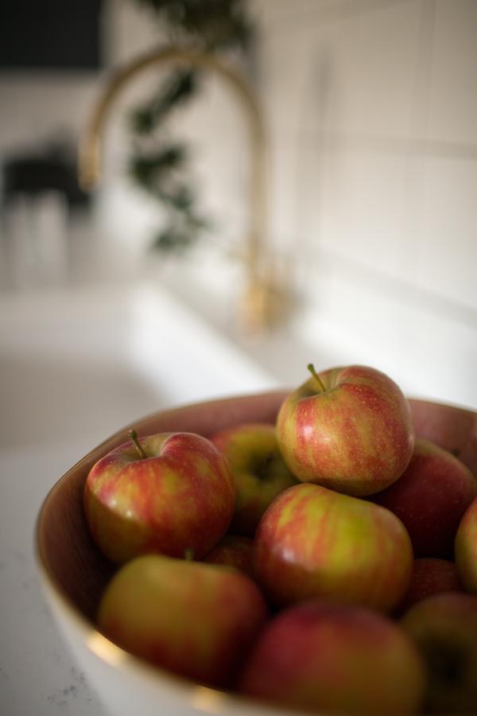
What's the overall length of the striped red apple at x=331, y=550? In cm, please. 7.8 centimeters.
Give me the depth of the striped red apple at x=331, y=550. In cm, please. 48.0 centimeters.
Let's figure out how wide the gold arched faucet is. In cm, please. 22.1 centimeters.
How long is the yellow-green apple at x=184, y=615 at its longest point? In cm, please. 7.2 centimeters.
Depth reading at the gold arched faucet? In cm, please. 117.9 centimeters.
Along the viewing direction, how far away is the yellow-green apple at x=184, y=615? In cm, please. 44.4 centimeters.
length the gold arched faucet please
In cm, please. 34.2 centimeters.
